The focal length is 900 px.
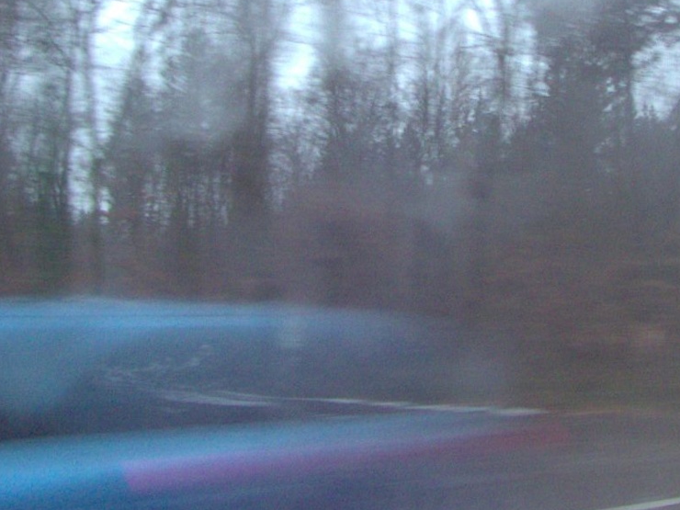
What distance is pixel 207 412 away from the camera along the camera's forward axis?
3080 mm

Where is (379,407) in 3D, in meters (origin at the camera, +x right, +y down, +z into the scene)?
(0.15, 0.56, 3.43)

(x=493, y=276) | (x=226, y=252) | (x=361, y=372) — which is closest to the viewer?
(x=361, y=372)

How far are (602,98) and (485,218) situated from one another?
831 inches

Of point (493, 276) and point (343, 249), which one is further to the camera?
point (493, 276)

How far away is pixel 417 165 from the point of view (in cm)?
3822

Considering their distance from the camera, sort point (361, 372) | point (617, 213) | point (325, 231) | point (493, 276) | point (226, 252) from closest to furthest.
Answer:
point (361, 372) < point (325, 231) < point (617, 213) < point (226, 252) < point (493, 276)

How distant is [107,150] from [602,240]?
145 ft

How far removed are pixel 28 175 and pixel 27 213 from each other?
27.9 inches

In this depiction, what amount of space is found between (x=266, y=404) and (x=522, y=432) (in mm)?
1035

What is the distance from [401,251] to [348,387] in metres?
19.2

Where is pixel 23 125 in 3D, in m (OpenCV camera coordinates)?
(-6.20, -2.42, 17.91)

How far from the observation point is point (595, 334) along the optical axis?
931 inches

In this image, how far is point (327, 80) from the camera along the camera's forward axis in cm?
2666

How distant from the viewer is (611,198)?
84.9 ft

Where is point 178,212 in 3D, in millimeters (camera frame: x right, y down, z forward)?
(-8205, -2029, 46227)

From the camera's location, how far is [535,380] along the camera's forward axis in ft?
12.3

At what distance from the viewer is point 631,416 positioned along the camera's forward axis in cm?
389

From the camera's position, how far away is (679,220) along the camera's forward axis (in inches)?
948

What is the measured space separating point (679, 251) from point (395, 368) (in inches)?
887

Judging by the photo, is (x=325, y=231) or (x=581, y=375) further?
(x=325, y=231)

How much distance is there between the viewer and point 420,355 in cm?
361

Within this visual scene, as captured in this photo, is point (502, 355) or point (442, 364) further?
point (502, 355)
